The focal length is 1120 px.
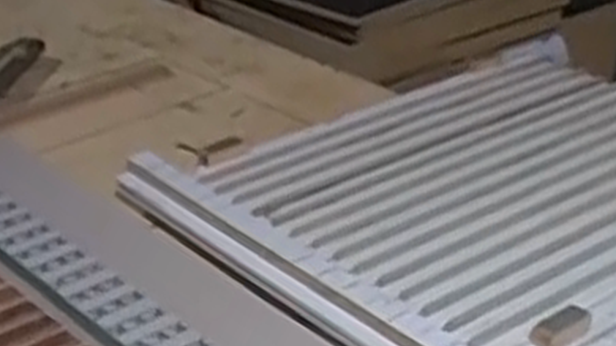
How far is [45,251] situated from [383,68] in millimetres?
982

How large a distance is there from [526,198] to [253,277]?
321mm

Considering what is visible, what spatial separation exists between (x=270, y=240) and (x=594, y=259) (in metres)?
0.304

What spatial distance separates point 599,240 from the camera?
1.084m

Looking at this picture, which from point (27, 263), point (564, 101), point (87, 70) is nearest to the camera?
point (27, 263)

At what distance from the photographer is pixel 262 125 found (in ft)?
4.471

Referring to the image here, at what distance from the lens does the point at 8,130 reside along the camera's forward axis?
134.6 cm

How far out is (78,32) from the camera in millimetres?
1603

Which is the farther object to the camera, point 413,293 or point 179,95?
point 179,95

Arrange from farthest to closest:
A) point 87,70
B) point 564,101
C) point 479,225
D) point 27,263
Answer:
point 87,70 → point 564,101 → point 479,225 → point 27,263

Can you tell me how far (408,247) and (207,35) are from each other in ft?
2.235

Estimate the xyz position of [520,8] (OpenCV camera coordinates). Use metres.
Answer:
(0.378, -0.291, 2.040)

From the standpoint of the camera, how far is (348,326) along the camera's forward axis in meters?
0.909

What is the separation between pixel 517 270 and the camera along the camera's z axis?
104.2 centimetres

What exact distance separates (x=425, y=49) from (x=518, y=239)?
86.8 cm

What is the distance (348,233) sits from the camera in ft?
3.577

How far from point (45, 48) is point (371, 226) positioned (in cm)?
64.7

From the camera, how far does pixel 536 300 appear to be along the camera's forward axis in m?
0.987

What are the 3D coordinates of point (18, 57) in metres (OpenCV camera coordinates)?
(-0.395, -0.157, 1.529)

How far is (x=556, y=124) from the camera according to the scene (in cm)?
130.0

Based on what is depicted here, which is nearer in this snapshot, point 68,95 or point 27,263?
point 27,263

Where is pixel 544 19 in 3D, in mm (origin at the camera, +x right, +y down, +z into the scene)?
(431, -278, 2092)

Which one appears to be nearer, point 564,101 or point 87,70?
point 564,101
